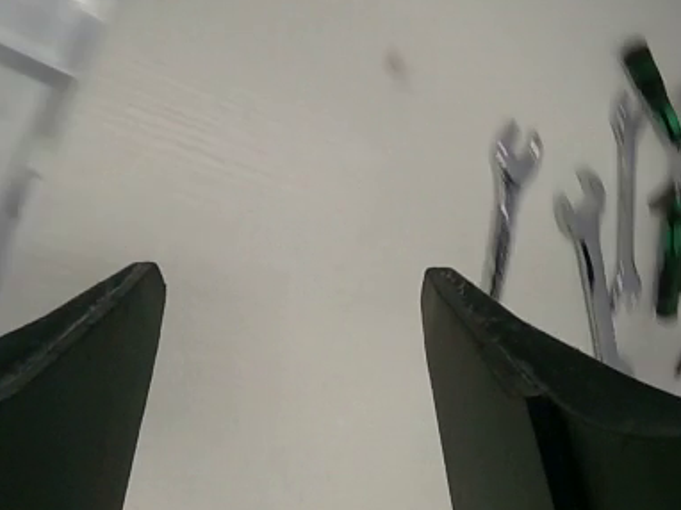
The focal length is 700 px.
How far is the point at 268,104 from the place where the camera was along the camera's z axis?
321mm

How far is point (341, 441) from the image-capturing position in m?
0.411

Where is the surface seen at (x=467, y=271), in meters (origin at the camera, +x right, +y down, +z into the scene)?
(0.078, 0.010, 0.433)

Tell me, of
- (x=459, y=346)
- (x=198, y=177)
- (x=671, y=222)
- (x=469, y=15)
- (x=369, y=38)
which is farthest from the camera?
(x=671, y=222)

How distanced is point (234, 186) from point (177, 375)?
0.094 meters

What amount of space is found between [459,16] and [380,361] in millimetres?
199

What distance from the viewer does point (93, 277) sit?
29.7 cm

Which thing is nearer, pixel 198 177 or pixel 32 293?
pixel 32 293

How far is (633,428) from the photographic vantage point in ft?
0.210

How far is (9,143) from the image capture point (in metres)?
0.257

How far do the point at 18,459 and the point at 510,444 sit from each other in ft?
0.196

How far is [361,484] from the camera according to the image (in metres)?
0.431

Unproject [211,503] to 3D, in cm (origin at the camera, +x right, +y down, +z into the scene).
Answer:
(-6.7, 12.8, 36.9)

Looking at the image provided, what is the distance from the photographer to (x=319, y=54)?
32.9 centimetres

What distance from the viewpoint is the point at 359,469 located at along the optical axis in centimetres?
42.6

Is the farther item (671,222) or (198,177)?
(671,222)

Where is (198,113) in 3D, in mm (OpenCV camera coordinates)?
(-63, -63, 302)

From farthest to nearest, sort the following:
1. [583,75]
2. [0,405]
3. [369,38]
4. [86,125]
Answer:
[583,75] → [369,38] → [86,125] → [0,405]

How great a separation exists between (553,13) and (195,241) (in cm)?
25.8

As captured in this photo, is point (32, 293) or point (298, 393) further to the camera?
point (298, 393)

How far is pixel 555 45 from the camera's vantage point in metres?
0.422

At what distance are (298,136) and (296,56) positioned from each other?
1.51 inches

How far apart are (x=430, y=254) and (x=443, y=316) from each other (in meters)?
0.277
